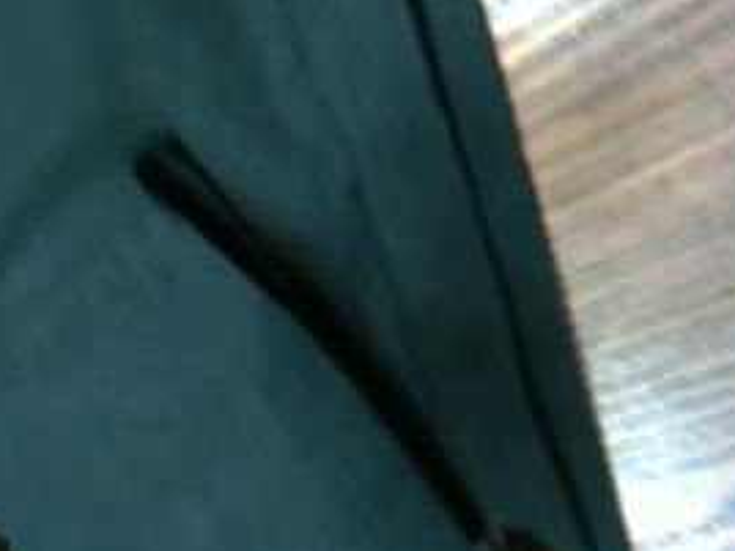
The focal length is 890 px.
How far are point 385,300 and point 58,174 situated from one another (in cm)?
6.4

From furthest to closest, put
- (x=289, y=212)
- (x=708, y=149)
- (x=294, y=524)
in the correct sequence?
1. (x=294, y=524)
2. (x=289, y=212)
3. (x=708, y=149)

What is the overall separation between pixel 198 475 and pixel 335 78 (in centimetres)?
8.8

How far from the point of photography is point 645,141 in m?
0.13

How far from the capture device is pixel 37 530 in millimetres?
201

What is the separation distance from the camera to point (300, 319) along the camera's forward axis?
0.16 m

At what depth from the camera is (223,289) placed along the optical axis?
6.20 inches

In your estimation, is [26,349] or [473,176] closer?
[473,176]

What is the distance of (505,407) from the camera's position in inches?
5.96

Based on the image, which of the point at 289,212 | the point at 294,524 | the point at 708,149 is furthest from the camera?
the point at 294,524

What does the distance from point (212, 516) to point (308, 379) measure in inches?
1.72

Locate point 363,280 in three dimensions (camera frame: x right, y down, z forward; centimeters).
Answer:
(-0.1, 0.1, 14.9)

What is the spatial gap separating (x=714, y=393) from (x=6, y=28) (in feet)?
0.42

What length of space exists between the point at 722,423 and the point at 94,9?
11.8 centimetres

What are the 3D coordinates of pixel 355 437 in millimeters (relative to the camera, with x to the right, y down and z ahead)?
(-3, 29, 163)

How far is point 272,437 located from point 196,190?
5.0 centimetres

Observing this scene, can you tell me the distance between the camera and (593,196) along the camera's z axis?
0.434 feet

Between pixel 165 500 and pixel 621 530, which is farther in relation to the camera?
pixel 165 500

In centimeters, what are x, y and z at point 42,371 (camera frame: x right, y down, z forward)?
(-6.8, 2.0, 18.0)

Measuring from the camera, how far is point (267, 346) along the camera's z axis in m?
0.16

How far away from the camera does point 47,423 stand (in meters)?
0.19

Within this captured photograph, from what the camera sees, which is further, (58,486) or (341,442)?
(58,486)

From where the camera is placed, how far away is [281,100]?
13.9 cm
